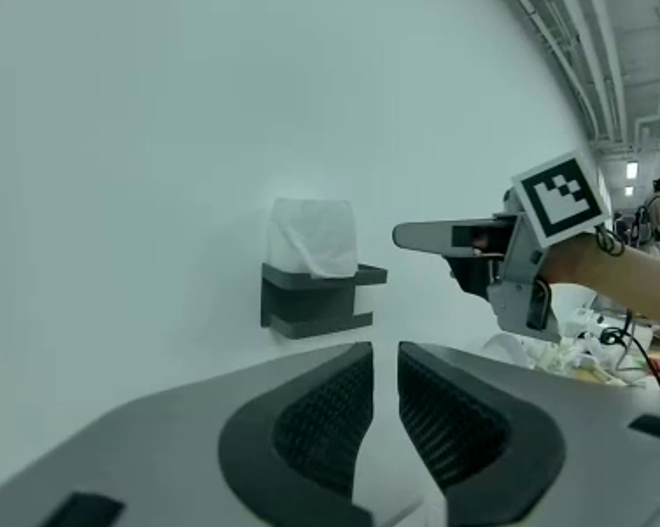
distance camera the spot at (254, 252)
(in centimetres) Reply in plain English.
In camera coordinates, the spot at (254, 252) has a depth of 39.7 cm.
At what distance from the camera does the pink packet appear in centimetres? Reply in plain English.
I don't see a pink packet.
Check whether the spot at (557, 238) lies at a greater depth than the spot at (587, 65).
no
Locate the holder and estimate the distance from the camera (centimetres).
(321, 296), 45.4 cm
